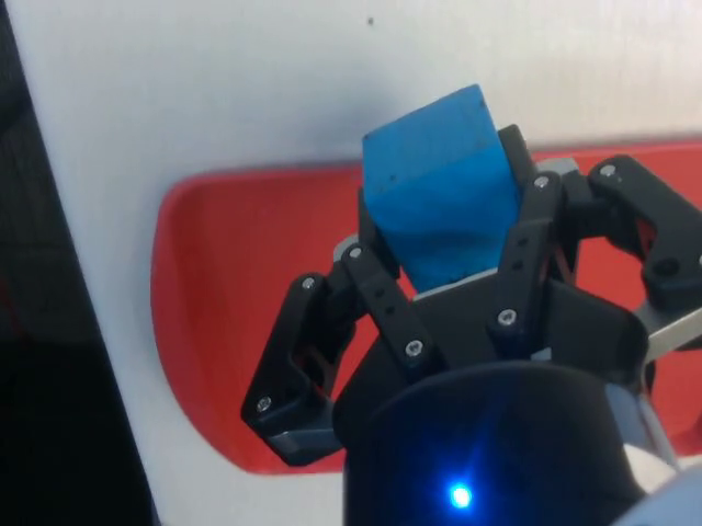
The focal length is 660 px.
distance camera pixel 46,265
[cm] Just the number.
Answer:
139.9
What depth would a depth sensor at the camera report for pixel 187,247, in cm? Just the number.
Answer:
36.7
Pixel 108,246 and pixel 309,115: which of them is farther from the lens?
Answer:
pixel 108,246
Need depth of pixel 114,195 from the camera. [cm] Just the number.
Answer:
37.0
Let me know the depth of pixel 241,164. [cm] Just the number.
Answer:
35.6
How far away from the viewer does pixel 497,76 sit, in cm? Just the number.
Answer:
32.6
